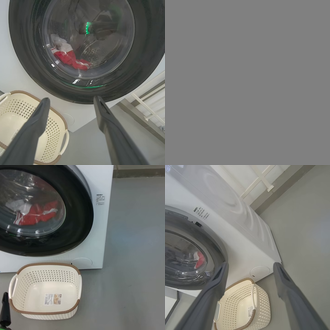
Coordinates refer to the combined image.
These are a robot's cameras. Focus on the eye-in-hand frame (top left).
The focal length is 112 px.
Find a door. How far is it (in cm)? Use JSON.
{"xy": [26, 57], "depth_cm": 38.6}
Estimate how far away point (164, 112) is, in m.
1.52
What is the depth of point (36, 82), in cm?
44.1
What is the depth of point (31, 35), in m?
0.35
